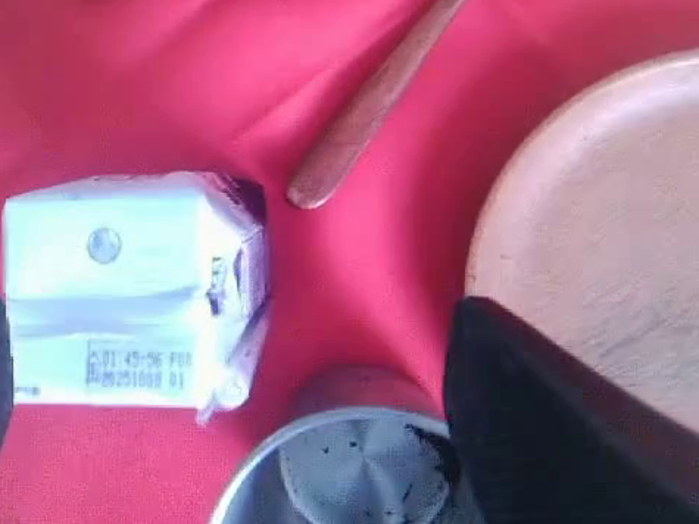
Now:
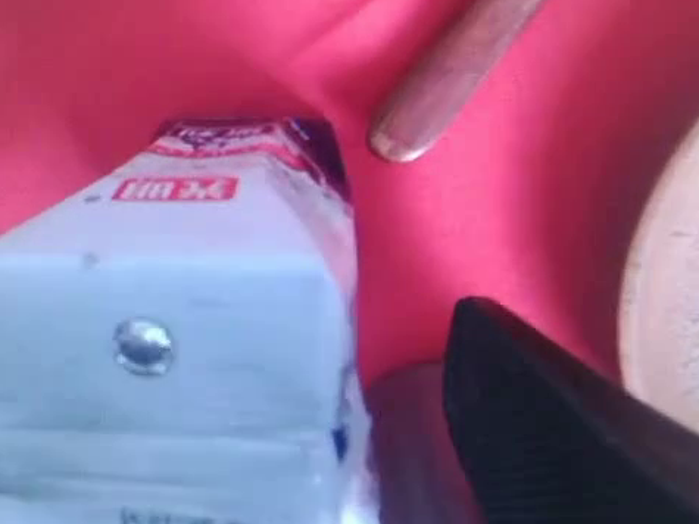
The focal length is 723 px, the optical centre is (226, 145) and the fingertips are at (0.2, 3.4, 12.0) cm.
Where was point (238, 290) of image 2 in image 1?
[157, 208]
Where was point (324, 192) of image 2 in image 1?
[239, 209]
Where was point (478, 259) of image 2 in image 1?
[367, 279]
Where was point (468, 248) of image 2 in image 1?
[360, 272]
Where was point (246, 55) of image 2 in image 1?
[200, 137]
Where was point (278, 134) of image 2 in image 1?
[211, 174]
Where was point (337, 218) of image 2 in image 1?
[241, 216]
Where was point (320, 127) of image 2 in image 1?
[250, 183]
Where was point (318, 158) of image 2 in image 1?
[242, 197]
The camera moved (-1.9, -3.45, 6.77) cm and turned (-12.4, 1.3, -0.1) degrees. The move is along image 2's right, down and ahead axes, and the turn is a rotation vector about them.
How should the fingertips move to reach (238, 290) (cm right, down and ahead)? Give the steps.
Same point in image 1: (157, 208)
Lens distortion: small
Without the rotation = (157, 208) rotated by (12.4, -1.3, 0.1) degrees = (140, 51)
Shift in y = 51 - 290 = -239 px
Pixels from centre = 51 - 145 = -94 px
Depth = (focal length * move down - pixels from centre * move ahead) / shift = (723 * (-3.45) - (-94) * 6.77) / (-239) = (-2494.35 - (-636.38)) / (-239) = -1857.97 / (-239) = 7.8 cm
Right of the camera = (x - centre x) * depth / focal length = (238 - 226) * 7.8 / 723 = 0.1 cm
Down from the camera = (y - centre y) * depth / focal length = (290 - 145) * 7.8 / 723 = 1.6 cm
From the fingertips = (right, down, depth) - fingertips = (0.1, 1.6, 7.8) - (0.2, 3.4, 12.0) = (-0.1, -1.8, -4.2) cm
If I closed now, would that point be between the fingertips? no
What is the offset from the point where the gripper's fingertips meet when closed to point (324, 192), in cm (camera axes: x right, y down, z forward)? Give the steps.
Same point in image 1: (239, 209)
Lens distortion: small
Without the rotation = (239, 209) rotated by (12.4, -1.3, 0.1) degrees = (223, 52)
Shift in y = 52 - 192 = -140 px
Pixels from centre = 52 - 145 = -93 px
Depth = (focal length * move down - pixels from centre * move ahead) / shift = (723 * (-3.45) - (-93) * 6.77) / (-140) = (-2494.35 - (-629.61)) / (-140) = -1864.74 / (-140) = 13.3 cm
Right of the camera = (x - centre x) * depth / focal length = (324 - 226) * 13.3 / 723 = 1.8 cm
Down from the camera = (y - centre y) * depth / focal length = (192 - 145) * 13.3 / 723 = 0.9 cm
From the fingertips = (right, down, depth) - fingertips = (1.8, 0.9, 13.3) - (0.2, 3.4, 12.0) = (1.6, -2.5, 1.3) cm
If I closed now, would that point be between the fingertips? no
